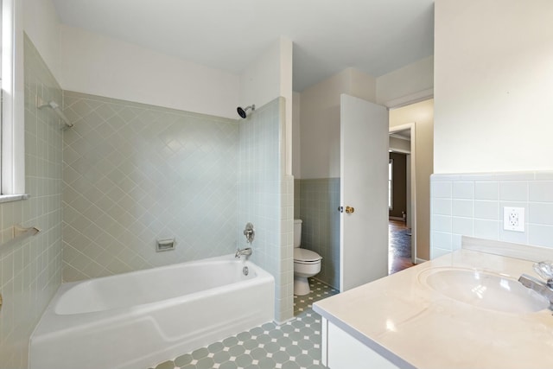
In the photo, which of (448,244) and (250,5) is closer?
(448,244)

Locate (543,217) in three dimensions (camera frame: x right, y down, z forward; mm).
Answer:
(1177, 145, 1016)

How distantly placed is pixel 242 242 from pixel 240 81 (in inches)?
68.5

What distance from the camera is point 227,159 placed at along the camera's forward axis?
2465 mm

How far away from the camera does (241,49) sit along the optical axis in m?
2.06

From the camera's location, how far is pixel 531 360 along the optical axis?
47cm

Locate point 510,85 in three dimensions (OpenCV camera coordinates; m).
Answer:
(1.16, -0.49, 1.14)

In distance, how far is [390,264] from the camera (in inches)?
128

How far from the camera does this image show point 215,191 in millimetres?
2396

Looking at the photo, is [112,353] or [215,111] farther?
[215,111]

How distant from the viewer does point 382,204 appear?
8.05 ft

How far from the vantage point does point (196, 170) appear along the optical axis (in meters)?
2.29

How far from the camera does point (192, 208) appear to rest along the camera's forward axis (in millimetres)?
2271

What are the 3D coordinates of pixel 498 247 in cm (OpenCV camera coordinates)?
(109, 31, 113)

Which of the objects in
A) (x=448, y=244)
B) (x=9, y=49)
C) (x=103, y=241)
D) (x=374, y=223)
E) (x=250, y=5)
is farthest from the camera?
(x=374, y=223)

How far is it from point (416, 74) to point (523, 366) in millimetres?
2456

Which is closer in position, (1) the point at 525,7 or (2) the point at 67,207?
(1) the point at 525,7

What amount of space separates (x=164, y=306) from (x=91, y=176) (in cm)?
119

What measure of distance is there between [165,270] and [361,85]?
8.83 ft

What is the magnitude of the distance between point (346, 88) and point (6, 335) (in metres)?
2.85

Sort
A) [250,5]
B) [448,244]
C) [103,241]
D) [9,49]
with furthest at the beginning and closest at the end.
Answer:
1. [103,241]
2. [250,5]
3. [448,244]
4. [9,49]

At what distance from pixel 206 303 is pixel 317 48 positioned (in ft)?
7.45

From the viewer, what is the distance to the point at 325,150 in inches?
104
